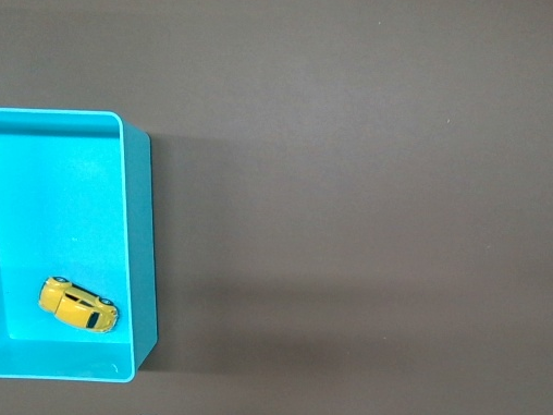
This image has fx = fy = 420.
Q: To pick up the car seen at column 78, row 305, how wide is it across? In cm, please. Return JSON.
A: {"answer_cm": 5.0}
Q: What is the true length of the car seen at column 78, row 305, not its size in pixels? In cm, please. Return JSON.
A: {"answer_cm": 10.4}
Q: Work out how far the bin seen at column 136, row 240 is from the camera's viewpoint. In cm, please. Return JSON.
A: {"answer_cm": 51.3}
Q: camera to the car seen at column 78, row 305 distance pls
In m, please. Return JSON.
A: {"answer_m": 0.559}
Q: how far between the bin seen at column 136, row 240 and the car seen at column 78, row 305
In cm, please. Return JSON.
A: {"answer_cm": 13.6}
